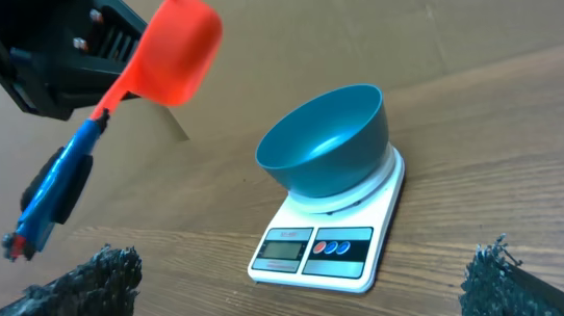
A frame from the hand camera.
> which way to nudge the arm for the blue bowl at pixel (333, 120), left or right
right
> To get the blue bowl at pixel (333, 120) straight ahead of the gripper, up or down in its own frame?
down
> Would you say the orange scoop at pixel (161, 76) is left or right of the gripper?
left
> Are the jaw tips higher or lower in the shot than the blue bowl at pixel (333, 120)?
lower
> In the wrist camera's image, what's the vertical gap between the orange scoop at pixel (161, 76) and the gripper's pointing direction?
33mm up
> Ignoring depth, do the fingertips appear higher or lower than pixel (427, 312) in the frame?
higher
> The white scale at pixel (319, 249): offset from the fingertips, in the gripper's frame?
13mm right, 171mm down and 198mm forward
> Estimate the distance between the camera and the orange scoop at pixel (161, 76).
166mm
